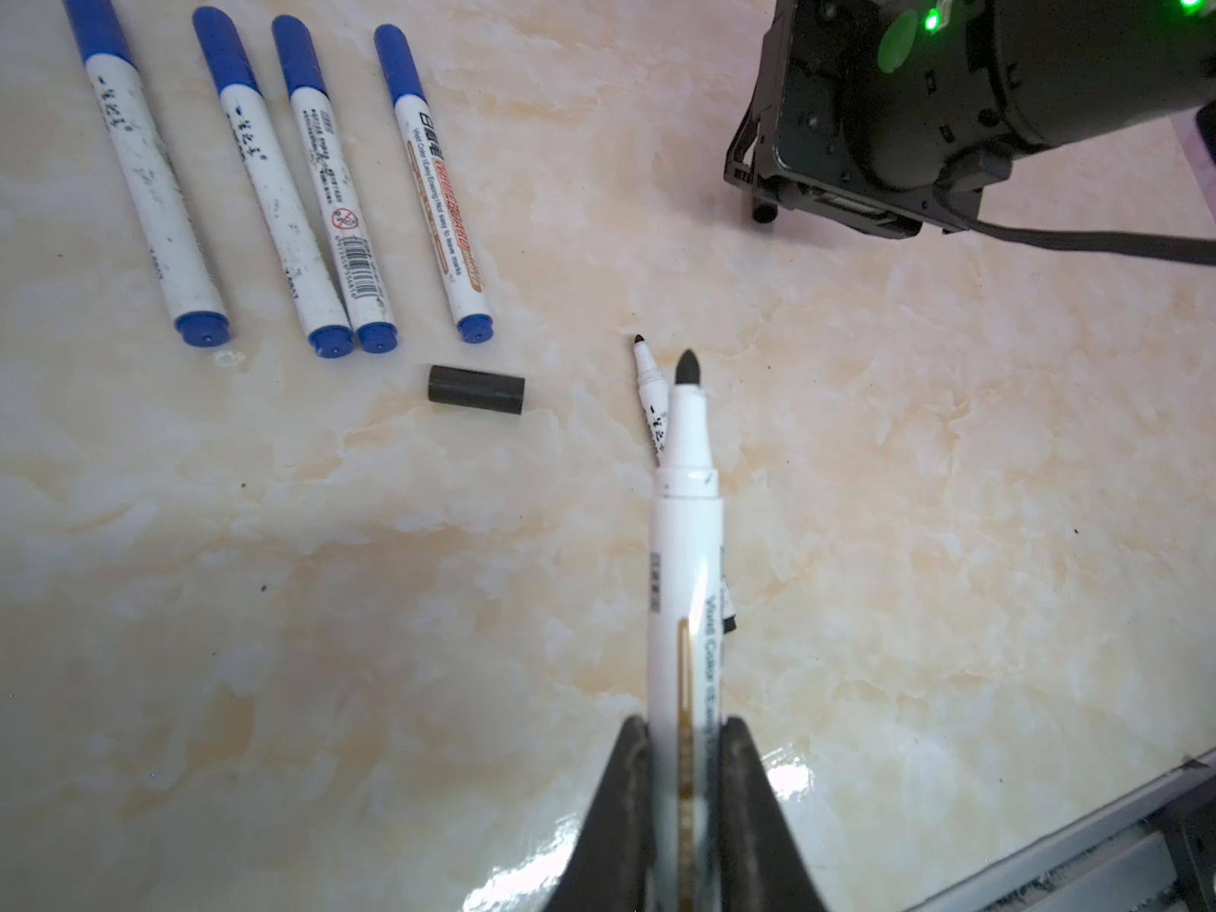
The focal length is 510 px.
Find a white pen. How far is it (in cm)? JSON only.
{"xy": [686, 682], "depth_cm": 7.7}
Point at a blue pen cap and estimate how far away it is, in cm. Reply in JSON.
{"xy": [220, 49], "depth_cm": 19.3}
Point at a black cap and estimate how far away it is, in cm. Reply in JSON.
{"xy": [458, 387], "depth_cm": 19.1}
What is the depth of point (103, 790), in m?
0.140
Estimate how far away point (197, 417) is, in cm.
16.9
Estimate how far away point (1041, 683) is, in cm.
26.9
